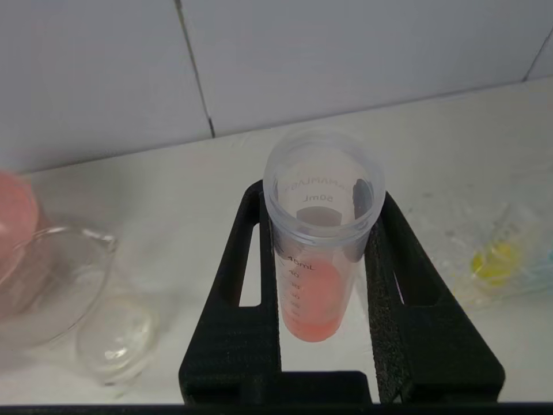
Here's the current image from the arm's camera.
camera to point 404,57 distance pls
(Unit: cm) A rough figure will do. 40
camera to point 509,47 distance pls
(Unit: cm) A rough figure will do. 42
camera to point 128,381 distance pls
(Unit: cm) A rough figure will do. 30
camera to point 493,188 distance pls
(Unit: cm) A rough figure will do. 38
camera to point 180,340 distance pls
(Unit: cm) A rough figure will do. 31
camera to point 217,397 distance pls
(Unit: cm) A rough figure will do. 7
